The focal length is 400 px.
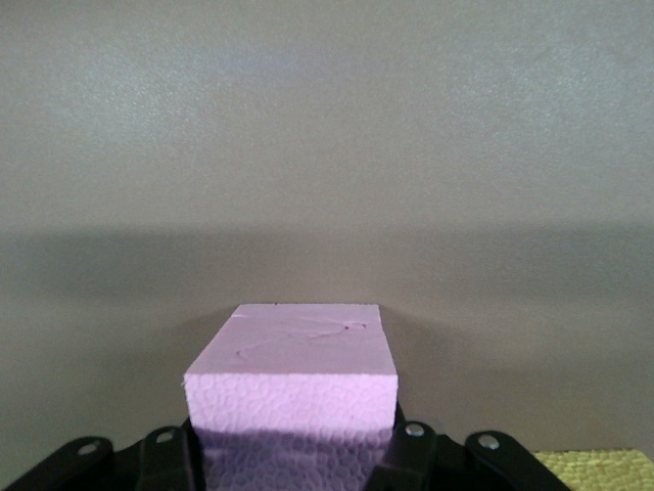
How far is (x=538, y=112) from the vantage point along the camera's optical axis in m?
0.15

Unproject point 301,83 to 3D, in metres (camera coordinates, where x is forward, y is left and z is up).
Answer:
(0.151, 0.011, 0.063)

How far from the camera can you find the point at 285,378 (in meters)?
0.11

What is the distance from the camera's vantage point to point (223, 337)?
0.454 ft

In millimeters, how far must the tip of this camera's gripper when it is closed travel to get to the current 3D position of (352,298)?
44

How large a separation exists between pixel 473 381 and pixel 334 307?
70 mm

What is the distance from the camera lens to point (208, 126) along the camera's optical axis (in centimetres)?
15.6

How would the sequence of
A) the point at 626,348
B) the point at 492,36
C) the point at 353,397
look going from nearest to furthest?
the point at 353,397
the point at 492,36
the point at 626,348

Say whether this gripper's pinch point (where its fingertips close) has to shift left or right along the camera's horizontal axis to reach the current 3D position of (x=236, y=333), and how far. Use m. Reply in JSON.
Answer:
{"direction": "left", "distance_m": 0.022}

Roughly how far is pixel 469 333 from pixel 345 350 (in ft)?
0.23

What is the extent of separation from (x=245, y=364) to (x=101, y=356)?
10.3cm

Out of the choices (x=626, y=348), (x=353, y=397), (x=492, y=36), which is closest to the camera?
(x=353, y=397)

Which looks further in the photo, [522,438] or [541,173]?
[522,438]

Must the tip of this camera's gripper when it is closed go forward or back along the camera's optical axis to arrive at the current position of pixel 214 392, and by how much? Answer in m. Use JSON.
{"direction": "back", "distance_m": 0.050}

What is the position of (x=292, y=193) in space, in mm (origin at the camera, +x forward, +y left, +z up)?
(162, 15, 22)

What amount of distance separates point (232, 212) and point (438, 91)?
94 millimetres

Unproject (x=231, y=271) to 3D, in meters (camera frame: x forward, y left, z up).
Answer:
(0.170, 0.042, -0.010)

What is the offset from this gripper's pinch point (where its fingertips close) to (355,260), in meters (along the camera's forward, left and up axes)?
(0.004, -0.022, 0.054)

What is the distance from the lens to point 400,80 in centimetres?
15.0

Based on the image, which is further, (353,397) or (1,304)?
(1,304)

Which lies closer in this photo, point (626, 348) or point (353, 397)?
point (353, 397)

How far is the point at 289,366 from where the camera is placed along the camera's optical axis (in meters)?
0.12

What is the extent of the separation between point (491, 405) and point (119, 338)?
0.17 metres

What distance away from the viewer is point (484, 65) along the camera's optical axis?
0.15 meters

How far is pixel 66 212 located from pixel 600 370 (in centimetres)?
23.8

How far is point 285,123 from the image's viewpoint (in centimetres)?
15.5

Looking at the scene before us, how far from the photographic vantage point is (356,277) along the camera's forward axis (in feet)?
0.55
